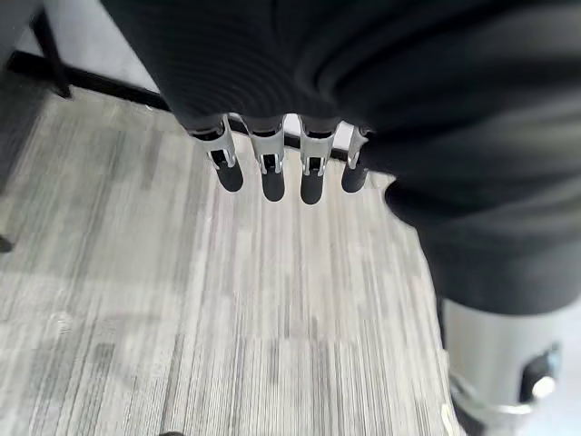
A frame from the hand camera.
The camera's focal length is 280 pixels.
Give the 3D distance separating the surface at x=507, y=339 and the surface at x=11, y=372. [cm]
65.2 cm

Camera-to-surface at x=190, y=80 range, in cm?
7.6 cm

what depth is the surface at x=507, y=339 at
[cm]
8.8 cm

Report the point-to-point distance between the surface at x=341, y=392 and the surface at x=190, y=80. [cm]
70.3 cm

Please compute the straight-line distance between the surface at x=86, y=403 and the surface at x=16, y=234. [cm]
32.7 cm

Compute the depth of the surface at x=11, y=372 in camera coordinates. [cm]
43.9 cm

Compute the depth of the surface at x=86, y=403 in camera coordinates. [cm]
46.2 cm

